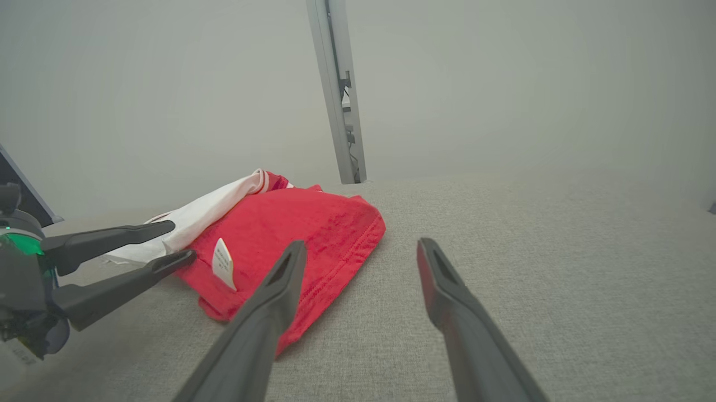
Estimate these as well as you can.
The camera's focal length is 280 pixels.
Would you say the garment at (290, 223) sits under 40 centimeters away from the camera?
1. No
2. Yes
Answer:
2. Yes
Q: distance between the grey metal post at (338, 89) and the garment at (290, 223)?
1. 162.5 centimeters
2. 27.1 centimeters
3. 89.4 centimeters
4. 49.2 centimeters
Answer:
4. 49.2 centimeters
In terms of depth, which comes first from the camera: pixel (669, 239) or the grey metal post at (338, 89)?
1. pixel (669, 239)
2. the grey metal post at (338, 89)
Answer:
1. pixel (669, 239)
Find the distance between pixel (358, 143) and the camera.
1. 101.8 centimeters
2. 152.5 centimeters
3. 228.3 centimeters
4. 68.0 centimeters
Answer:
4. 68.0 centimeters
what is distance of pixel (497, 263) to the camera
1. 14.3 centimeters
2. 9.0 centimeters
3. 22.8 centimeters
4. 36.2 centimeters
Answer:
3. 22.8 centimeters
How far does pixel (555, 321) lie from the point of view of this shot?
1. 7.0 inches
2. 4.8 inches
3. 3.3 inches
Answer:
1. 7.0 inches
